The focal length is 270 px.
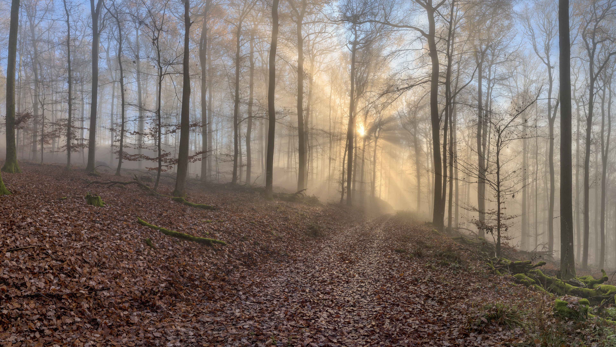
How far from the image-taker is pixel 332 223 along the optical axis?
48.4 feet

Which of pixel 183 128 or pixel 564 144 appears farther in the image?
pixel 183 128

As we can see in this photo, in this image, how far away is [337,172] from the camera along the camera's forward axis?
42281mm

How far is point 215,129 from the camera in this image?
3844cm

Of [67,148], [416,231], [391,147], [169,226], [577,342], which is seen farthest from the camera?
[391,147]

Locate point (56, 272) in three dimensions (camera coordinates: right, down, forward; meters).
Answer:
(-4.26, 1.67, 4.56)

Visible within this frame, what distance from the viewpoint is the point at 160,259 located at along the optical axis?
6.38m

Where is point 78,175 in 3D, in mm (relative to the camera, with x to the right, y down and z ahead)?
(-12793, 94, 14977)

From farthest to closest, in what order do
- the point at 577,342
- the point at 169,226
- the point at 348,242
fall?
the point at 348,242 → the point at 169,226 → the point at 577,342

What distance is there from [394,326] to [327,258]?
425 cm

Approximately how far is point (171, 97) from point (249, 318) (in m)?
34.6

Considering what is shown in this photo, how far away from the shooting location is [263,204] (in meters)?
14.6

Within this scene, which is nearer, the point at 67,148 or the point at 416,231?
the point at 416,231

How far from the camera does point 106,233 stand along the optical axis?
6.43 meters

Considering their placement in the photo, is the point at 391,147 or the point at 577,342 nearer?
the point at 577,342

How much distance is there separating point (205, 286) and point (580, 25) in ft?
69.4

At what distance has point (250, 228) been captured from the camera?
33.0ft

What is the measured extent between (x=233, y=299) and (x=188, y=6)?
12748 mm

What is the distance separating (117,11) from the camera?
15.2m

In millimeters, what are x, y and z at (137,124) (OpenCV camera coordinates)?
(-21654, -6197, 34219)

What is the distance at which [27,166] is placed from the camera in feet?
55.4

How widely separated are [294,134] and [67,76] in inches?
816

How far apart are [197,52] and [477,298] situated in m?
26.0
